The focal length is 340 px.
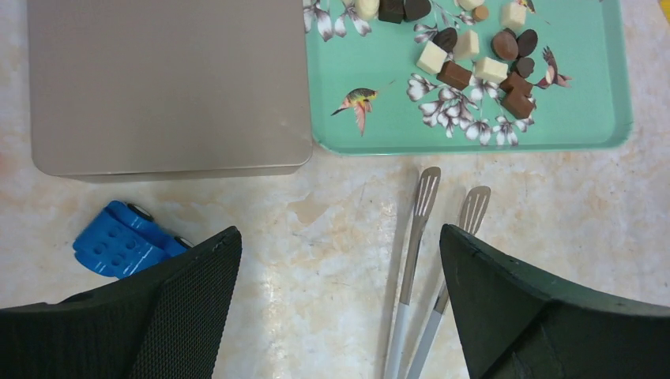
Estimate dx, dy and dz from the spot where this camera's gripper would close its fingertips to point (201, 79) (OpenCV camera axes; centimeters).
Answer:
(-10.7, -10.4, 11.2)

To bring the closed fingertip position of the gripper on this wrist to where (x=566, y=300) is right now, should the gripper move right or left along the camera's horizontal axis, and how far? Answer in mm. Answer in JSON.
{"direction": "right", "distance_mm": 47}

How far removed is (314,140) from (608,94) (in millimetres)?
425

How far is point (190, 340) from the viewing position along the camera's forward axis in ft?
0.321

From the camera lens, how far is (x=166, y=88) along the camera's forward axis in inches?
10.05

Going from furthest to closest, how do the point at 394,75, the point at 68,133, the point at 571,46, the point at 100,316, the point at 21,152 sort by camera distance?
the point at 571,46
the point at 394,75
the point at 21,152
the point at 68,133
the point at 100,316

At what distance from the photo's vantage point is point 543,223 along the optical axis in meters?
0.426

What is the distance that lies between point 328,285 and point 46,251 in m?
0.251

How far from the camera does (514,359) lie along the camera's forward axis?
0.086 metres

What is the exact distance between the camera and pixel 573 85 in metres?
0.451

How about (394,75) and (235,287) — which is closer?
(235,287)

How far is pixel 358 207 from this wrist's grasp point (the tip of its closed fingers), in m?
0.217

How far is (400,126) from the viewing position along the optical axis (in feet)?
1.246

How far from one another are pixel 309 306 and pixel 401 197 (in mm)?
152

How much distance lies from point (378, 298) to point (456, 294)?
24.8 centimetres

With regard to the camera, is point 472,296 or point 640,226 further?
point 640,226

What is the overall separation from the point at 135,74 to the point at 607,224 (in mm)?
567

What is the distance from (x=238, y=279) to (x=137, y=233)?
99 millimetres

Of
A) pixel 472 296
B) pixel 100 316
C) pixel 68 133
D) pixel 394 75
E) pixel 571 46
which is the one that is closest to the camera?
pixel 100 316

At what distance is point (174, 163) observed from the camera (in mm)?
255

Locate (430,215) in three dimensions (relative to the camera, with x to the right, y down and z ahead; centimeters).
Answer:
(10.3, 3.0, 39.2)

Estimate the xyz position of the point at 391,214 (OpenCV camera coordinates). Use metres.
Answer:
(0.055, 0.027, 0.374)

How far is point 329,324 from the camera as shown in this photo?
13.68 inches

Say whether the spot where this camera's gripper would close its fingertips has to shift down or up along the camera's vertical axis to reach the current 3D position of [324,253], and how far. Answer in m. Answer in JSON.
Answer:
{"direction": "down", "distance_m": 0.047}

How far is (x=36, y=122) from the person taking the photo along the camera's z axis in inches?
9.27

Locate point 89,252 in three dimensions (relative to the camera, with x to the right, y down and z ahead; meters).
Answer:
(-0.197, 0.049, 0.265)

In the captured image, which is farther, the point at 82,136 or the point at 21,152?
the point at 21,152
